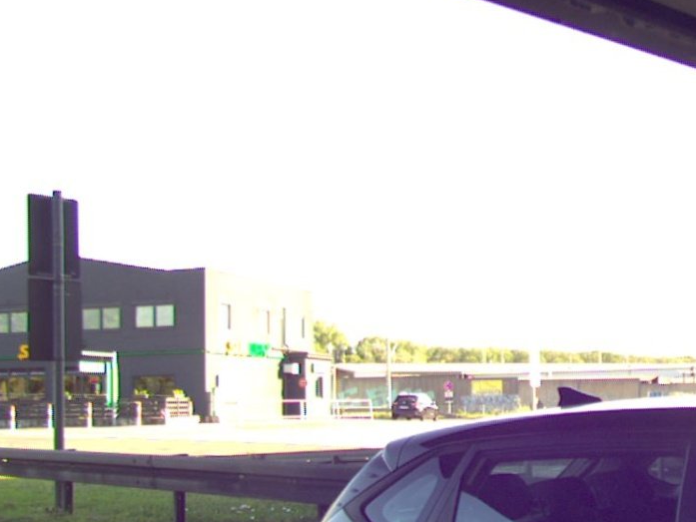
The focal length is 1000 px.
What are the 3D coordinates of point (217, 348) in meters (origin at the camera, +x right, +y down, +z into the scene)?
(-6.18, 4.30, 50.41)

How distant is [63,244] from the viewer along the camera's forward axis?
1211cm

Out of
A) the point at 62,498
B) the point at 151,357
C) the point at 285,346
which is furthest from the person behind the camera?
the point at 285,346

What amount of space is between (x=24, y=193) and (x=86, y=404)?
38.3 m

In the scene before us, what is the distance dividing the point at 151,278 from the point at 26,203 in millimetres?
39925

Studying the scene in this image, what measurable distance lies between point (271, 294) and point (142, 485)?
1820 inches

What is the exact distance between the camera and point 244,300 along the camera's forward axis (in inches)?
2089

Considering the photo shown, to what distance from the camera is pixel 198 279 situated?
1976 inches

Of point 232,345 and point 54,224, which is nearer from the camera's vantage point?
point 54,224

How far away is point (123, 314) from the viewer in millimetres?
51835

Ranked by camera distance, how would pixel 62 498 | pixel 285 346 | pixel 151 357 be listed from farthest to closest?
1. pixel 285 346
2. pixel 151 357
3. pixel 62 498

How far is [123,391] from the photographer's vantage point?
169 ft

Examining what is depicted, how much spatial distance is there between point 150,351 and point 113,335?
240 cm

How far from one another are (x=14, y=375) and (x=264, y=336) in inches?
601

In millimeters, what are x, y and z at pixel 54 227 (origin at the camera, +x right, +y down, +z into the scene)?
(-3186, -311, 11989)

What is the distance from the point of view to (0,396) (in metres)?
62.0

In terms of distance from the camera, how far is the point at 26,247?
1195 centimetres

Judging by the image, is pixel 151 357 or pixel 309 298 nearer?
pixel 151 357

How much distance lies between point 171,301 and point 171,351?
2.34 meters

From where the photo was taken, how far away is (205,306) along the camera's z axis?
49991mm

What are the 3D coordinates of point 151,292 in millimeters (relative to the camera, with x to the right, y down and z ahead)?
(-9347, 1683, 51283)

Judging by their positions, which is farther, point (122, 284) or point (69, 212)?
point (122, 284)

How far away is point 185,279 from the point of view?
50375mm
